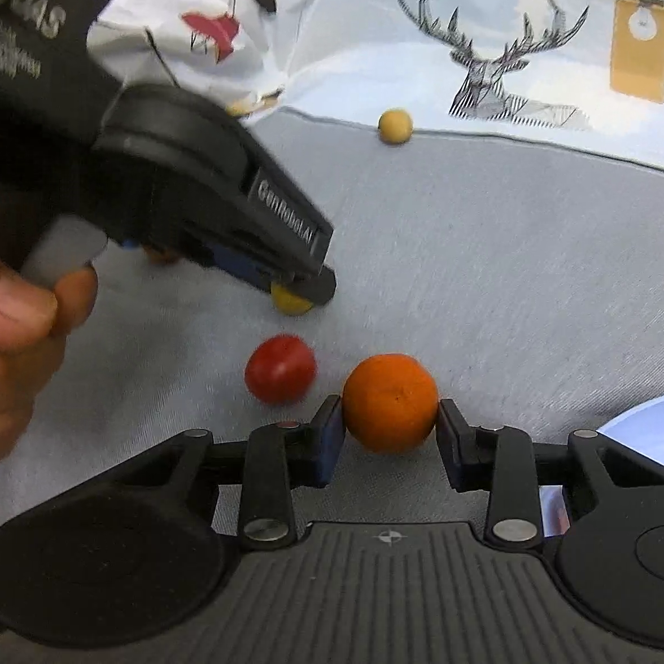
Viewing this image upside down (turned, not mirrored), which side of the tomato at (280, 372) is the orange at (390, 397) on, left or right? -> left
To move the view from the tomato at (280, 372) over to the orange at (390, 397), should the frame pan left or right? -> right
